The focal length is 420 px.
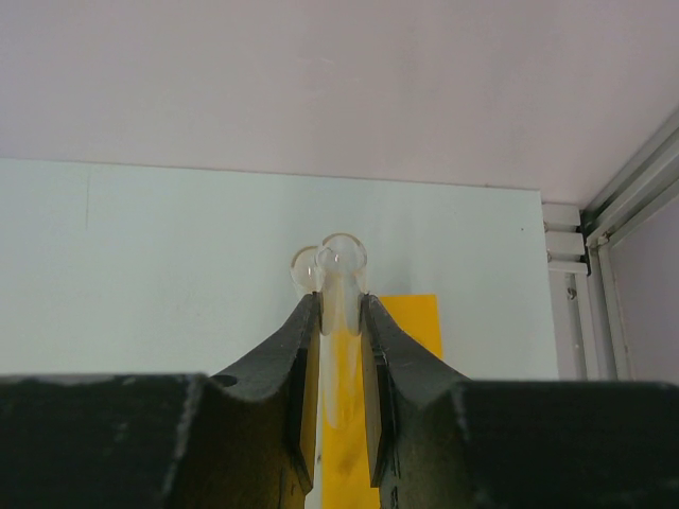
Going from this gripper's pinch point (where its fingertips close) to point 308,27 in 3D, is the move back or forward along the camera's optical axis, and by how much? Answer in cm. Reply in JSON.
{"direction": "forward", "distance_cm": 10.1}

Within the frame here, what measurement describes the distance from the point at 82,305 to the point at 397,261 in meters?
0.269

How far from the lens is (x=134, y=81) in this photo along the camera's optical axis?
304 millimetres

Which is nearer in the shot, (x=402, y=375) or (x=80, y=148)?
(x=402, y=375)

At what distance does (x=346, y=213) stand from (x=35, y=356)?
0.281 meters

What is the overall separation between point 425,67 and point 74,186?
347 millimetres

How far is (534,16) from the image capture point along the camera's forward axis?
230mm

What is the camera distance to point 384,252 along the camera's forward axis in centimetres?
35.6

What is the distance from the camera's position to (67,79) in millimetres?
309

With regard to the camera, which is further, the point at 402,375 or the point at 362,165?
the point at 362,165

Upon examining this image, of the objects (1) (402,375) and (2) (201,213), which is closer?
(1) (402,375)

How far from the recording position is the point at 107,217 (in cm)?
38.4

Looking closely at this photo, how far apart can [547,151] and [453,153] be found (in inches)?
2.91

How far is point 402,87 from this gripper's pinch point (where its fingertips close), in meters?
0.196

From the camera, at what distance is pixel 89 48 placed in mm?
280

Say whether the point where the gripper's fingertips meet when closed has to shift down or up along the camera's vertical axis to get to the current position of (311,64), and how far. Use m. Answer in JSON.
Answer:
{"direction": "up", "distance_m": 0.146}

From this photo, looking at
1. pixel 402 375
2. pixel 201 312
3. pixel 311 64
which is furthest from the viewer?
pixel 201 312

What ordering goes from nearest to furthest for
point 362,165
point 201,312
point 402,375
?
point 402,375 < point 201,312 < point 362,165

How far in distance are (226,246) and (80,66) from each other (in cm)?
17.0

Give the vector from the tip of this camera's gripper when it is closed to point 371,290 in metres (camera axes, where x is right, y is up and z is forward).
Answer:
(0.024, -0.010, 0.193)

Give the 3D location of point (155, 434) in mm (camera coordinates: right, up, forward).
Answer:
(-14, -14, 31)

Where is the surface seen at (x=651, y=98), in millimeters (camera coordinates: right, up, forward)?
(204, 105, 271)

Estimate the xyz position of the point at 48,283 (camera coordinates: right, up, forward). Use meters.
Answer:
(-0.258, -0.023, 0.358)

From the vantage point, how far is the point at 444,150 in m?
0.341

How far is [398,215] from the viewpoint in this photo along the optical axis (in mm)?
371

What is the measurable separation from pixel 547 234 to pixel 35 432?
0.402 m

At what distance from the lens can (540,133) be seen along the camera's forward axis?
31.3 centimetres
